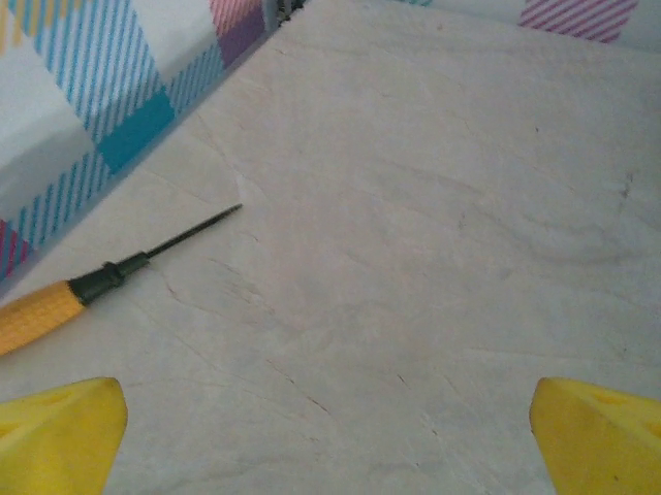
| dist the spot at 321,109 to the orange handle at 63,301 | 8.7 in |
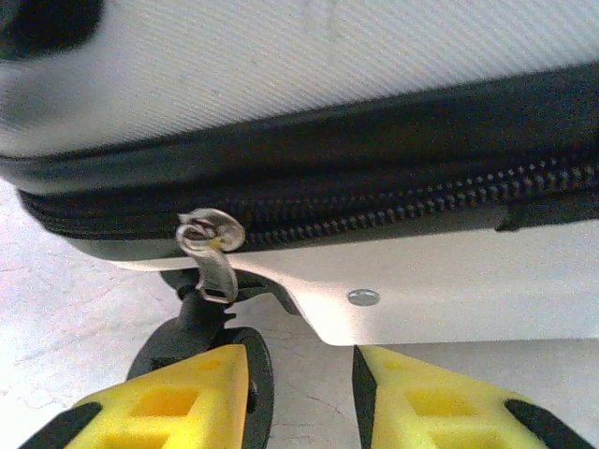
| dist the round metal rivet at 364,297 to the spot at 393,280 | 0.6 in |
